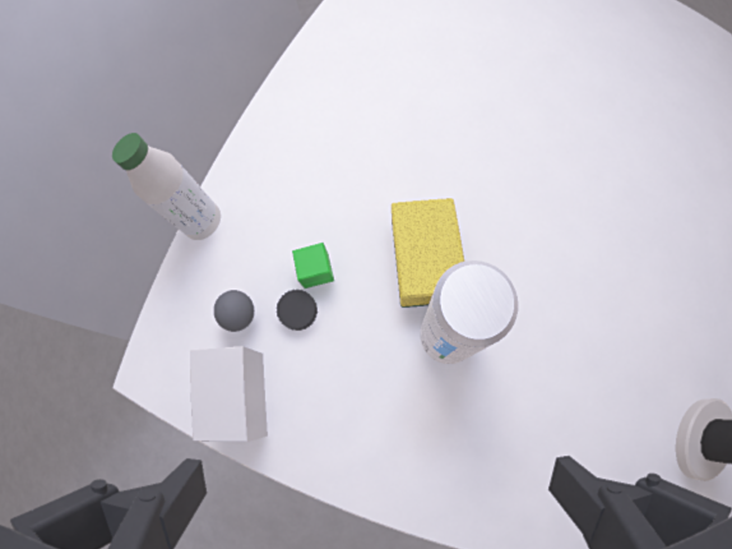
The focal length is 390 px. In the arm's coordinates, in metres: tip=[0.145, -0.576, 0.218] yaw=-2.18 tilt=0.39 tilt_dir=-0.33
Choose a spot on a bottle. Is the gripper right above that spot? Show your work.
Bottle: at (167, 187)
Going straight down, the gripper lands at: (391, 424)
Error right in the picture ~ -0.190 m
Error up in the picture ~ 0.194 m
Picture right, in the arm's axes = (cos(yaw), sin(yaw)) = (cos(-2.18), sin(-2.18)) = (-0.572, -0.820)
Picture up, in the arm's axes = (-sin(yaw), cos(yaw)) = (0.820, -0.572)
Move = error right * picture right + error up * picture up = -0.190 * (-0.572, -0.820) + 0.194 * (0.820, -0.572) = (0.268, 0.045) m
Goal = tip + move = (0.145, -0.576) + (0.268, 0.045) = (0.413, -0.531) m
Length of the move = sqrt(0.268**2 + 0.045**2) = 0.272 m
Lined up (within 0.02 m)? 0.272 >= 0.02, so no
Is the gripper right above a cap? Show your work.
Cap: at (296, 309)
Going straight down, the gripper lands at: (391, 424)
Error right in the picture ~ -0.088 m
Error up in the picture ~ 0.104 m
Picture right, in the arm's axes = (cos(yaw), sin(yaw)) = (cos(-2.18), sin(-2.18)) = (-0.572, -0.820)
Picture up, in the arm's axes = (-sin(yaw), cos(yaw)) = (0.820, -0.572)
Move = error right * picture right + error up * picture up = -0.088 * (-0.572, -0.820) + 0.104 * (0.820, -0.572) = (0.136, 0.013) m
Goal = tip + move = (0.145, -0.576) + (0.136, 0.013) = (0.281, -0.563) m
Length of the move = sqrt(0.136**2 + 0.013**2) = 0.137 m
Lined up (within 0.02 m)? 0.137 >= 0.02, so no
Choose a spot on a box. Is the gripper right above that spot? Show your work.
Box: at (227, 395)
Going straight down, the gripper lands at: (391, 424)
Error right in the picture ~ -0.134 m
Error up in the picture ~ 0.022 m
Picture right, in the arm's axes = (cos(yaw), sin(yaw)) = (cos(-2.18), sin(-2.18)) = (-0.572, -0.820)
Picture up, in the arm's axes = (-sin(yaw), cos(yaw)) = (0.820, -0.572)
Move = error right * picture right + error up * picture up = -0.134 * (-0.572, -0.820) + 0.022 * (0.820, -0.572) = (0.095, 0.097) m
Goal = tip + move = (0.145, -0.576) + (0.095, 0.097) = (0.240, -0.479) m
Length of the move = sqrt(0.095**2 + 0.097**2) = 0.136 m
Lined up (within 0.02 m)? 0.136 >= 0.02, so no
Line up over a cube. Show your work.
Cube: at (313, 266)
Going straight down, the gripper lands at: (391, 424)
Error right in the picture ~ -0.071 m
Error up in the picture ~ 0.140 m
Picture right, in the arm's axes = (cos(yaw), sin(yaw)) = (cos(-2.18), sin(-2.18)) = (-0.572, -0.820)
Picture up, in the arm's axes = (-sin(yaw), cos(yaw)) = (0.820, -0.572)
Move = error right * picture right + error up * picture up = -0.071 * (-0.572, -0.820) + 0.140 * (0.820, -0.572) = (0.155, -0.022) m
Goal = tip + move = (0.145, -0.576) + (0.155, -0.022) = (0.300, -0.598) m
Length of the move = sqrt(0.155**2 + (-0.022)**2) = 0.157 m
Already lined up (within 0.02 m)? 0.157 >= 0.02, so no
